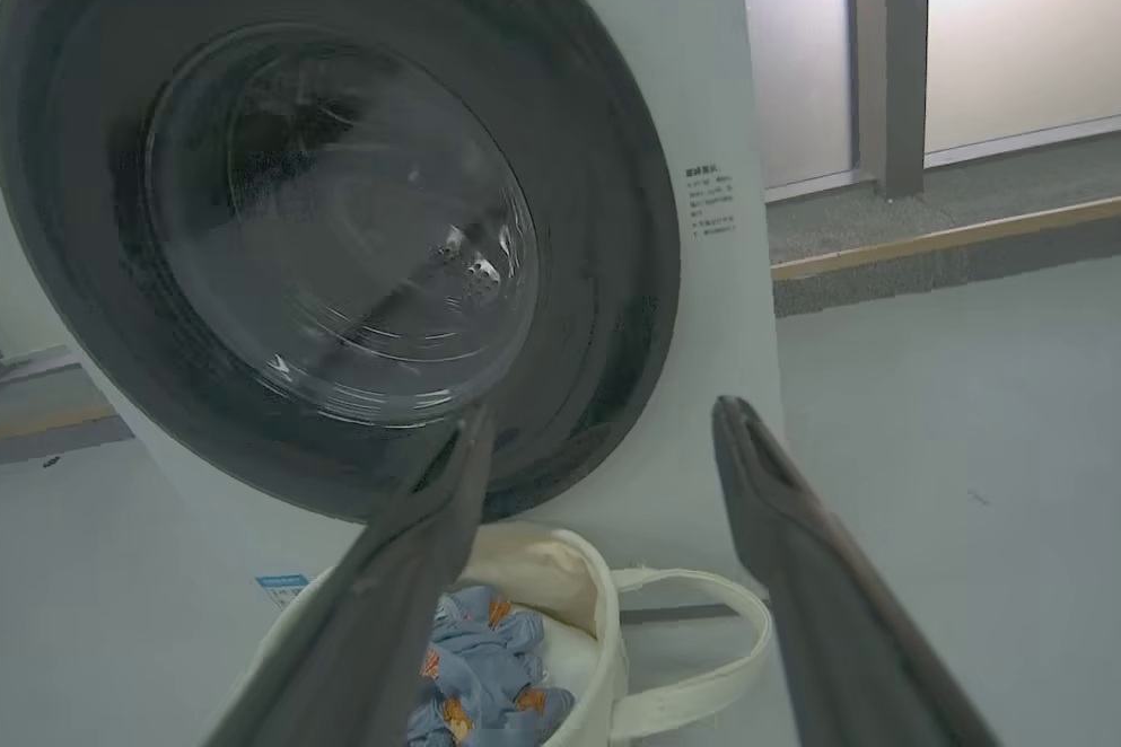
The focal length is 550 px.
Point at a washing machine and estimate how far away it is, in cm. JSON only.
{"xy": [377, 164], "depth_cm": 41.4}
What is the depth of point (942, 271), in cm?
110.7
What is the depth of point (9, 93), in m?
0.337
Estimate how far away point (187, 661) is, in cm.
73.9
